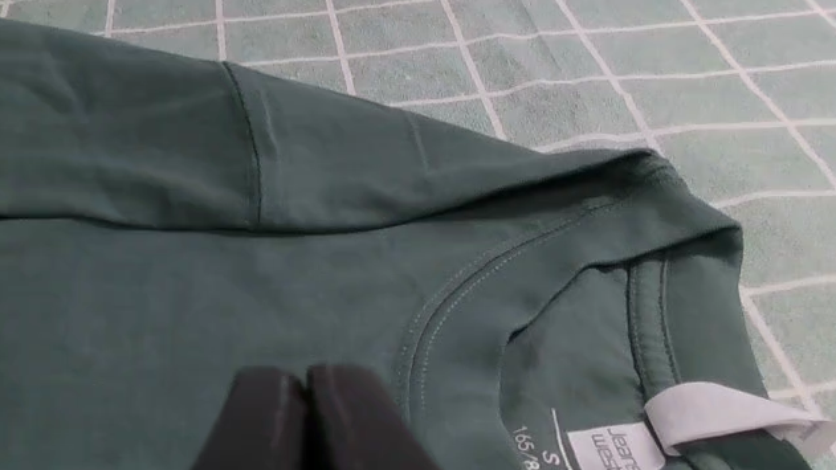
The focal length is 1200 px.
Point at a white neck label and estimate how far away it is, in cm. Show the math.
Pixel: (730, 421)
Endpoints: (648, 415), (827, 421)
Size in pixels = sqrt((827 - 648)^2 + (421 - 415)^2) = 179 px
Real size: about 4.5 cm
Distance from the camera = focal length * real size / size in pixels = 1200 * 4.5 / 179 = 30.2 cm
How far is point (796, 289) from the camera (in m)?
0.35
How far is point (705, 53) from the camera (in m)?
0.46
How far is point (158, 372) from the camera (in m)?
0.34
